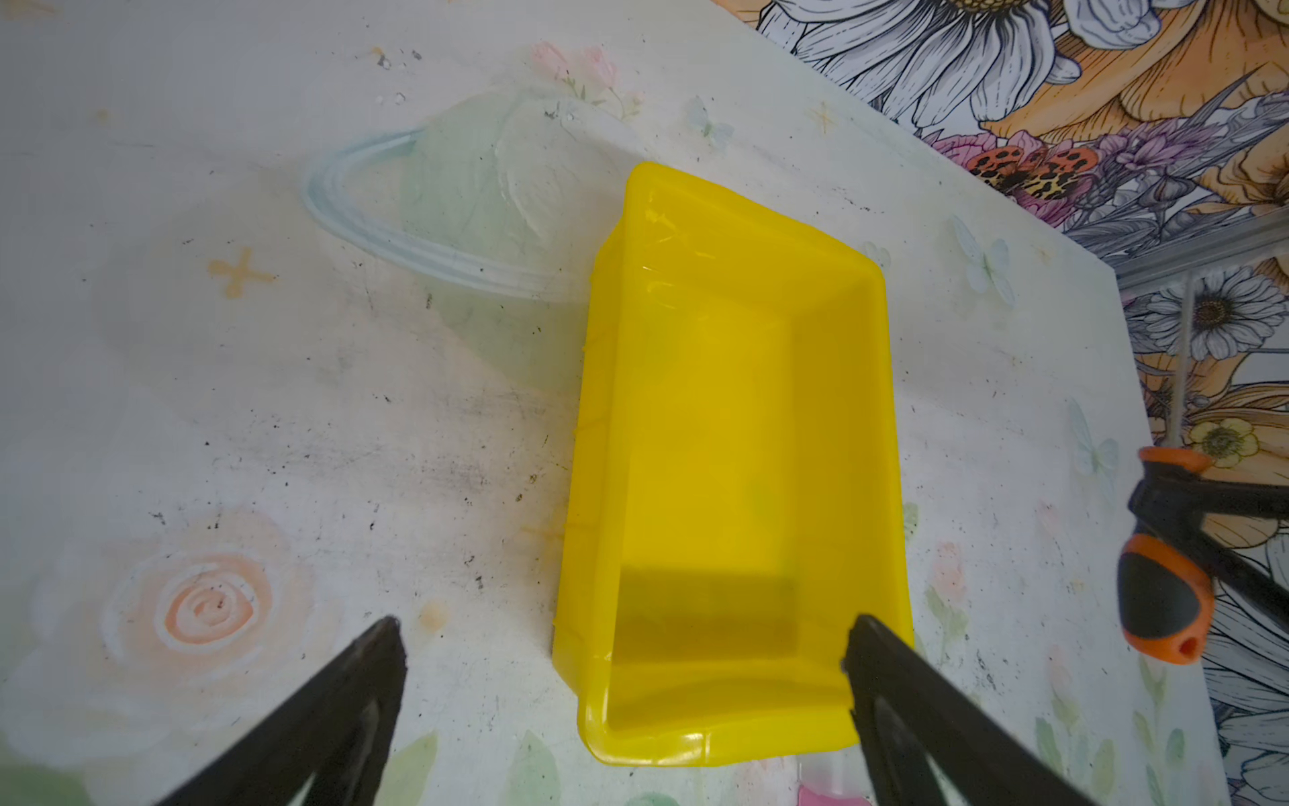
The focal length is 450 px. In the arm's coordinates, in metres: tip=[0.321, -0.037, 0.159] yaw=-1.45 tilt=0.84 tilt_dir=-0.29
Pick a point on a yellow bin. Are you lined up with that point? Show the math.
Yellow bin: pixel (736, 527)
Going straight down, the gripper lands at: (504, 582)
Gap right in the picture ~ 0.141 m
Gap up in the picture ~ 0.023 m
Picture right, in the arm's axes = (cos(yaw), sin(yaw)) = (cos(-1.45), sin(-1.45)) = (0.121, -0.993)
Picture up, in the arm's axes = (-sin(yaw), cos(yaw)) = (0.993, 0.121)
Move = gap right * picture right + gap up * picture up = 0.141 * (0.121, -0.993) + 0.023 * (0.993, 0.121) = (0.040, -0.137) m
Goal = tip + move = (0.321, -0.037) + (0.040, -0.137) = (0.361, -0.174) m
Distance to move = sqrt(0.040**2 + (-0.137)**2) = 0.143 m
Lined up (within 0.02 m)? 0.143 >= 0.02, so no
